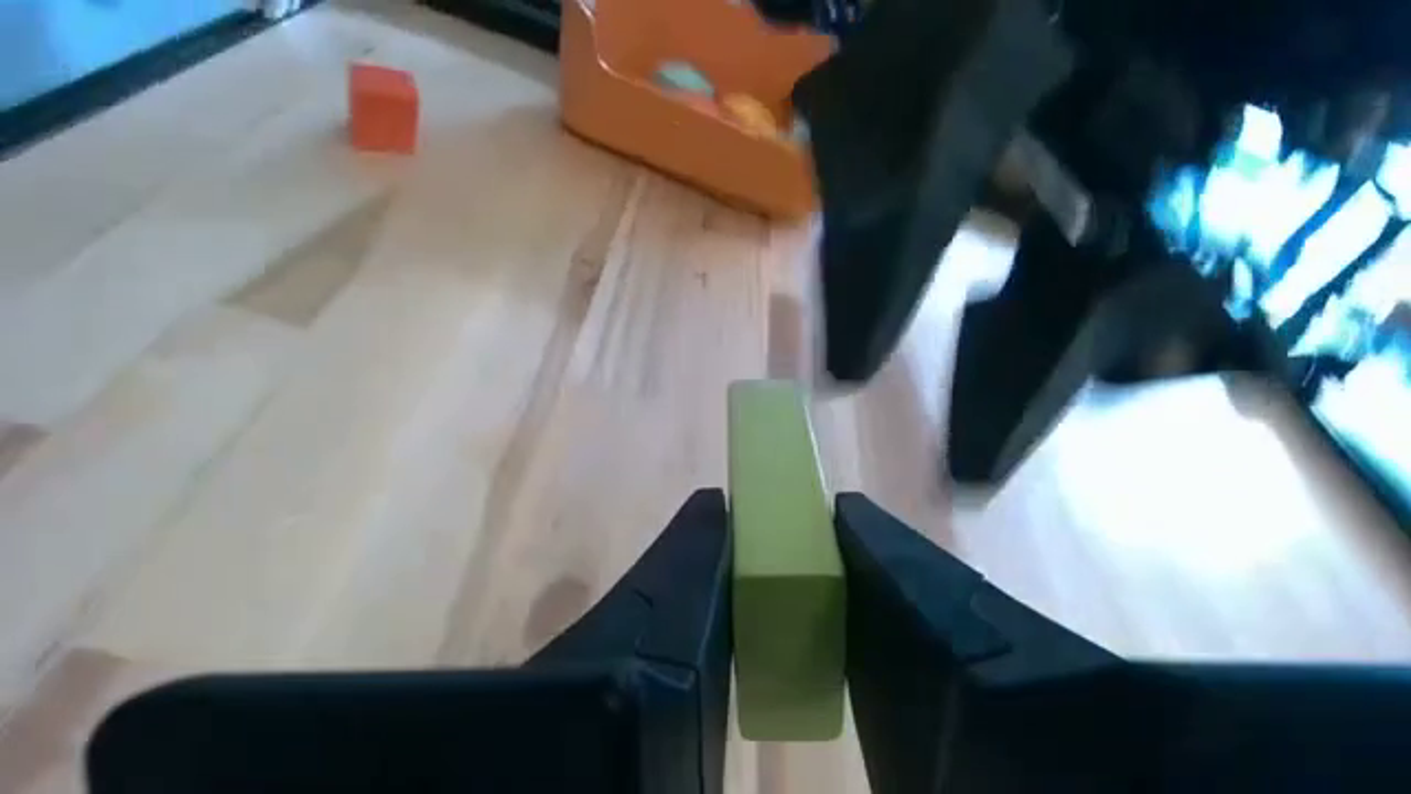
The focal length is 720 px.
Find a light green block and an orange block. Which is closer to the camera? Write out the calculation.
Light green block: at (790, 594), depth ≈ 8.7 cm
Orange block: at (384, 100), depth ≈ 34.7 cm
Comparison: 8.7 < 34.7
Closer to the camera: light green block
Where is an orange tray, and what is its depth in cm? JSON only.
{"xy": [625, 34], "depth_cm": 49.4}
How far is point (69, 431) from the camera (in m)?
0.204
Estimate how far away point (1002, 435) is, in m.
0.146
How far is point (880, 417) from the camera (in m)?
0.348
